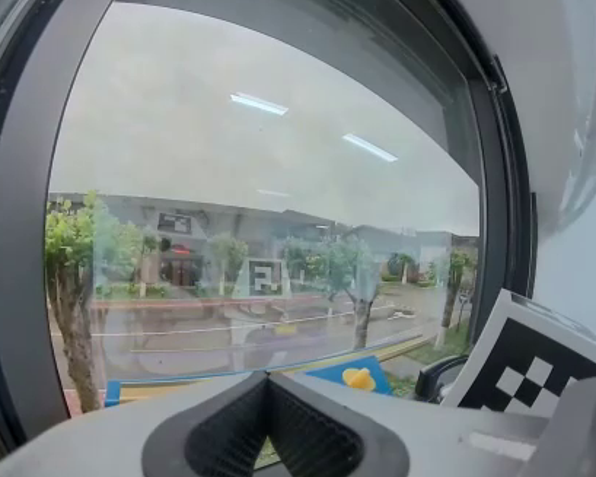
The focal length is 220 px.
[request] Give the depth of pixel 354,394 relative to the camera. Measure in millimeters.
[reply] I'd say 77 millimeters.
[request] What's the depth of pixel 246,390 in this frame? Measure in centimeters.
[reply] Depth: 7.8 centimeters.
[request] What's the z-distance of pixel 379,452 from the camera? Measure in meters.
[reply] Its depth is about 0.041 meters.
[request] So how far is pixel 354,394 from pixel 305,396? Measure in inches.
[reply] Just about 0.8 inches.
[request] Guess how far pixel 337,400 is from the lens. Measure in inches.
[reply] Its depth is about 2.8 inches.
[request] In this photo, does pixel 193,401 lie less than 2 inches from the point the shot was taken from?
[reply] no
